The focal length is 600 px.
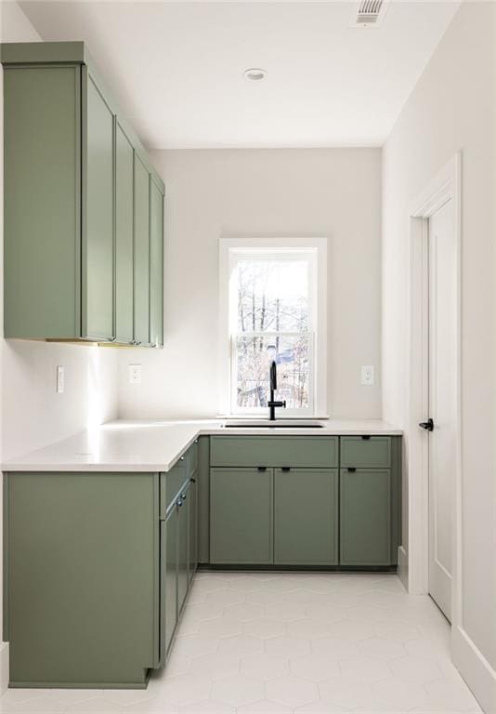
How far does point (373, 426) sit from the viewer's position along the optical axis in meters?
3.77

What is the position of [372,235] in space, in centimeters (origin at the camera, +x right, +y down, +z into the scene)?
(87, -84, 414)

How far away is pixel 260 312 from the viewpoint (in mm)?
4242

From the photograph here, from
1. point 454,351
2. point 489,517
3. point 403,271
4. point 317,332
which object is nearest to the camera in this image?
point 489,517

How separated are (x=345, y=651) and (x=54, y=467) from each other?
152 centimetres

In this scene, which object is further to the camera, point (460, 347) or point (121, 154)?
point (121, 154)

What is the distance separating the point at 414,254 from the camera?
332 centimetres

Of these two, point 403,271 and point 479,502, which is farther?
point 403,271

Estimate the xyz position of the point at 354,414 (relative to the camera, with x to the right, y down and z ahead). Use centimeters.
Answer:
(74, 40, 413)

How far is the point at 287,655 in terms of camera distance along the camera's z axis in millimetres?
2619

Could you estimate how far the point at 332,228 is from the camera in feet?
13.6

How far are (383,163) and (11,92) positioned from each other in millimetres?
2549

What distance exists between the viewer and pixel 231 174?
13.7 feet

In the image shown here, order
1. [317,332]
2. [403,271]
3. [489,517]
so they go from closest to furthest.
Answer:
[489,517] < [403,271] < [317,332]

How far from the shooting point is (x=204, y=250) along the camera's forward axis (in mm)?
4180

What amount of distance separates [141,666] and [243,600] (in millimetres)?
988

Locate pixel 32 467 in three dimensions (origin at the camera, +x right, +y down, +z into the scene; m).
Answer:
(-0.85, 0.43, 2.33)

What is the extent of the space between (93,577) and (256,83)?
8.29 feet

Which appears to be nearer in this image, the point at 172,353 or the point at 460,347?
the point at 460,347

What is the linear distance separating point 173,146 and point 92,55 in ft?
4.10

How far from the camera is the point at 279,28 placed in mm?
2617

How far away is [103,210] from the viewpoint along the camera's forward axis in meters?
2.61

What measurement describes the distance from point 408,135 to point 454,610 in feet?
8.07
